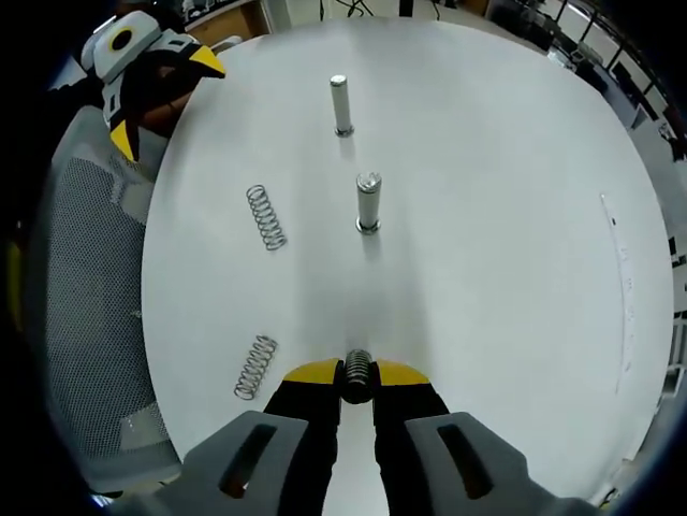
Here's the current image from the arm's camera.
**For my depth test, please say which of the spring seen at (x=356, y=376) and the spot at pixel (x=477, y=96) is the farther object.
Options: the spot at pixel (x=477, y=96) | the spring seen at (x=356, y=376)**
the spot at pixel (x=477, y=96)

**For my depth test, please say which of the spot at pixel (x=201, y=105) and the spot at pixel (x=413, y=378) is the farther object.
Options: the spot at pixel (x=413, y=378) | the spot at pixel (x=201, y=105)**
the spot at pixel (x=201, y=105)

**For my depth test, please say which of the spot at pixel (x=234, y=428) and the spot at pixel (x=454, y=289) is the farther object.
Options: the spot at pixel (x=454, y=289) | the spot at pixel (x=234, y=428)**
the spot at pixel (x=454, y=289)

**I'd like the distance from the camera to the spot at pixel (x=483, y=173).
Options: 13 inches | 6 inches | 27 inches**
6 inches

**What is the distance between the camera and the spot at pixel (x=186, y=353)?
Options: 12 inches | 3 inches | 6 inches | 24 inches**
6 inches

